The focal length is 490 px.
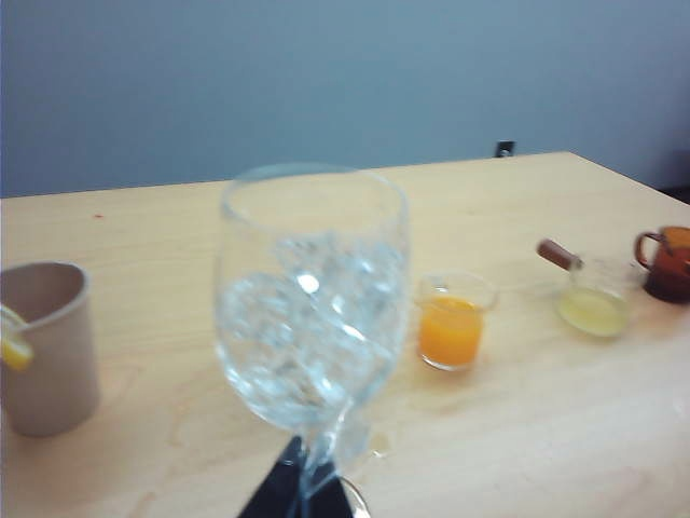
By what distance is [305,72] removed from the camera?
1766 millimetres

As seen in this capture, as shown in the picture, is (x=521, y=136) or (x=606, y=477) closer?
(x=606, y=477)

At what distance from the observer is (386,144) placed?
2.064 m

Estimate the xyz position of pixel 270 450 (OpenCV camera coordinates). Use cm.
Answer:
(-5.5, 12.3, 31.8)

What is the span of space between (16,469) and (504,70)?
222.0 cm

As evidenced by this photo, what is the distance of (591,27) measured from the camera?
216.4 cm

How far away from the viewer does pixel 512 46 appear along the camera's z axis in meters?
2.070

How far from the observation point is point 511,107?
223.7 centimetres

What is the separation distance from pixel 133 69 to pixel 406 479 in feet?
5.263

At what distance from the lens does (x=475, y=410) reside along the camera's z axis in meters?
0.358

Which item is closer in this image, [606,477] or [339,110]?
[606,477]

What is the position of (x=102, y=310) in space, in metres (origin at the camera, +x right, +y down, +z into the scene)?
(-0.223, 0.044, 0.437)

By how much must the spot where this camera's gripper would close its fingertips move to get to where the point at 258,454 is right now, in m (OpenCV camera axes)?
(-0.052, 0.087, 0.220)

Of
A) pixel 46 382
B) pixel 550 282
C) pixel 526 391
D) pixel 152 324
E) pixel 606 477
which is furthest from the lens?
pixel 550 282

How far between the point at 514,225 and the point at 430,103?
1.544m

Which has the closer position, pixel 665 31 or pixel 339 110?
pixel 339 110

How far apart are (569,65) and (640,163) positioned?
0.881 meters

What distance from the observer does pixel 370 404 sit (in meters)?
0.357

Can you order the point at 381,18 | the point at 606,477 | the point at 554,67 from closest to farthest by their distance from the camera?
the point at 606,477 < the point at 381,18 < the point at 554,67

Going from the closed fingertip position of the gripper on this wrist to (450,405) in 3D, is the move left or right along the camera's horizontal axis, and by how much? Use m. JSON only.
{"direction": "right", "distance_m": 0.080}

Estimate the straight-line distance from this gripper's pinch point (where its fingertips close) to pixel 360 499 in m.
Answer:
0.221

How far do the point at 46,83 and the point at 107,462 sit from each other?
153.4cm

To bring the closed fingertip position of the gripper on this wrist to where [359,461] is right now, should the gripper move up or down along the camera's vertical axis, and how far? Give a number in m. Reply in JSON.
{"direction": "down", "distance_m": 0.091}

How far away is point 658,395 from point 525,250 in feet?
0.758

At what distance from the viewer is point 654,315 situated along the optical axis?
1.566 feet

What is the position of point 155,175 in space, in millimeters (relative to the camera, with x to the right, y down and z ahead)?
(-699, -299, 1731)

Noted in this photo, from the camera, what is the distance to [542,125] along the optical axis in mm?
2362
